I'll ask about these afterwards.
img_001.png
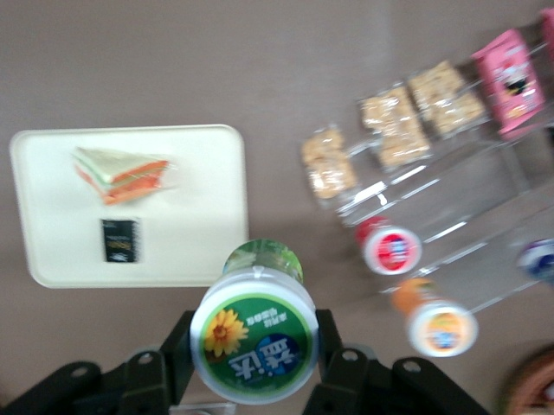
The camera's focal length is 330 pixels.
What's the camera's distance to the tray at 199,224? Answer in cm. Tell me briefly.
55.8 centimeters.
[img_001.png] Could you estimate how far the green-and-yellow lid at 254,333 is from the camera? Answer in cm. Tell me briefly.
Roughly 13.3 centimeters.
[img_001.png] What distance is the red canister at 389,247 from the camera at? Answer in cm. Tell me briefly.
Somewhere near 37.8 centimeters.
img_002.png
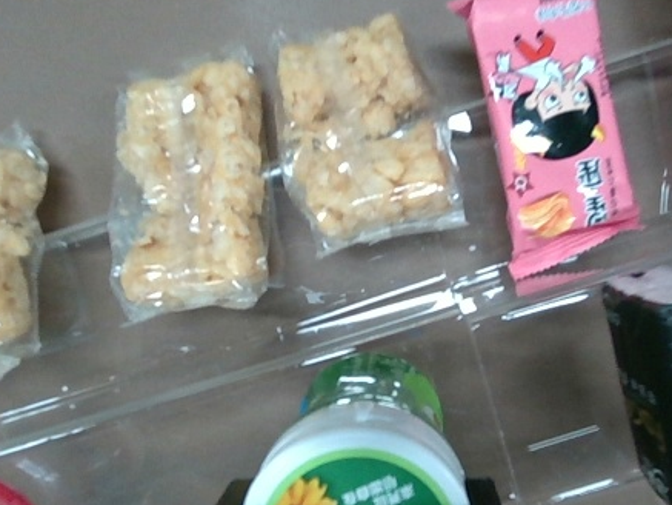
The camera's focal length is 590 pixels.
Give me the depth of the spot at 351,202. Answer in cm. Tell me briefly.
24.5 centimeters, roughly.
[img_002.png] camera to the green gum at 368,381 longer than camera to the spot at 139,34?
no
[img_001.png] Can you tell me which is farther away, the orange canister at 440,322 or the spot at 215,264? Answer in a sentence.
My answer is the spot at 215,264.
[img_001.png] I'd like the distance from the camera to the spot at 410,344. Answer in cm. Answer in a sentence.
The camera is 57.9 centimeters from the spot at 410,344.
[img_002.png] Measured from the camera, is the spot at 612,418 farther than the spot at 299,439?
yes
